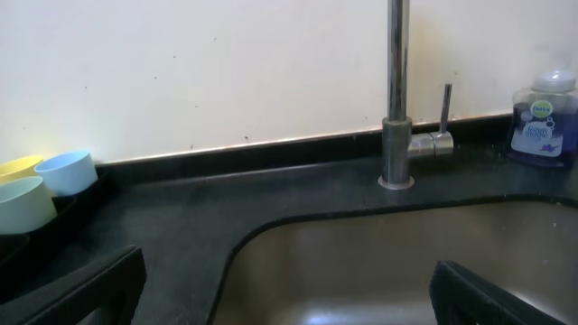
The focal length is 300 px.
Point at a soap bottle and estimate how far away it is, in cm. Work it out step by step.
Position in the image: (543, 136)
Edges: (538, 165), (552, 72)
Size in the image = √((552 − 538)² + (165 − 72)²) = 94 px
Physical size ≈ 12.5 cm
Depth = focal length × physical size / size in the image = 300 × 12.5 / 94 = 39.9 cm
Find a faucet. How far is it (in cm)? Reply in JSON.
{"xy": [406, 145], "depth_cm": 38.5}
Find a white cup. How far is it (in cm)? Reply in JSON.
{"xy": [67, 171], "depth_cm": 45.3}
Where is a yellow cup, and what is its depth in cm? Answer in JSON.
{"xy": [16, 168], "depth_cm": 49.8}
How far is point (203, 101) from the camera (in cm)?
48.2
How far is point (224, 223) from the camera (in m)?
0.402
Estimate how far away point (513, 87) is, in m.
0.454
